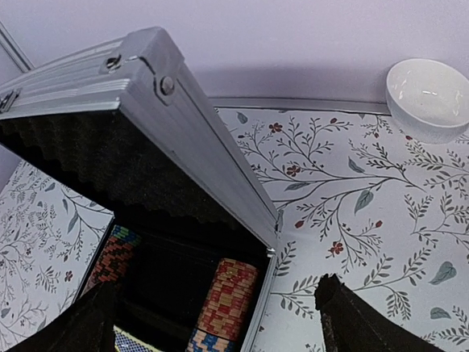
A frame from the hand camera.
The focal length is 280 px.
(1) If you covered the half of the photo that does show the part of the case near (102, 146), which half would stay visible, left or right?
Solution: right
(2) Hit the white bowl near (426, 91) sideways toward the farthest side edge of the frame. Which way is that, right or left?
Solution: left
